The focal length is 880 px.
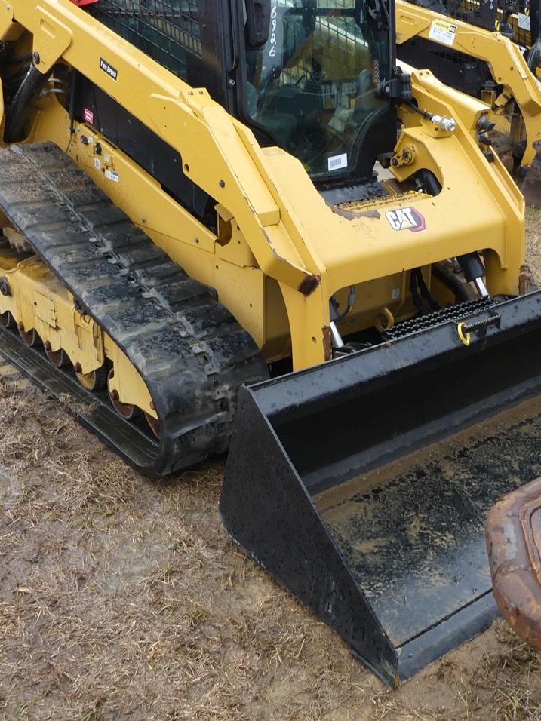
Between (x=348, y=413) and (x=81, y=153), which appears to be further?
(x=81, y=153)

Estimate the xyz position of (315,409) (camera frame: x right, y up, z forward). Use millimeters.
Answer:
(133, -146, 2637)

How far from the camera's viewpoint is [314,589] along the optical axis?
8.25ft

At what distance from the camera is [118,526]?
3040mm

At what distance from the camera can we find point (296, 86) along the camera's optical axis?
3.46 meters

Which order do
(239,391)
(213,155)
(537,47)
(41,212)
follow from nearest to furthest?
1. (239,391)
2. (213,155)
3. (41,212)
4. (537,47)

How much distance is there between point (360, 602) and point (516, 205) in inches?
77.4

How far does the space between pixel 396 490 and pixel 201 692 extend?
0.93 meters

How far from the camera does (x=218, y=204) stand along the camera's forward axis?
3.17 m

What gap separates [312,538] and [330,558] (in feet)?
0.26

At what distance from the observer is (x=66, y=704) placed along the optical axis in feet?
7.66

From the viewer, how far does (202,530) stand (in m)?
3.00

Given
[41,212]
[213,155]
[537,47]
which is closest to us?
[213,155]

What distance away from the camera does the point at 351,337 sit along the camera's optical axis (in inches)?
152

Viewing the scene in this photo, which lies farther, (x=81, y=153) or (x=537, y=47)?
(x=537, y=47)

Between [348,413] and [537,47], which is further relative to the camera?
[537,47]

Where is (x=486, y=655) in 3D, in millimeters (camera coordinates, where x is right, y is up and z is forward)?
(581, -792, 2431)

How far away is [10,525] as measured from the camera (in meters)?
3.07

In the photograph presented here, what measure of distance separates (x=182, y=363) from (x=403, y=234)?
0.95 meters

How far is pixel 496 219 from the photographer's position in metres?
3.56

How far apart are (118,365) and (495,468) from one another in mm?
1416

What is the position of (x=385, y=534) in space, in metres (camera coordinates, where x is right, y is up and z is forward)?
(0.35, -0.53, 2.76)

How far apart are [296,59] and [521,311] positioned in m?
1.34
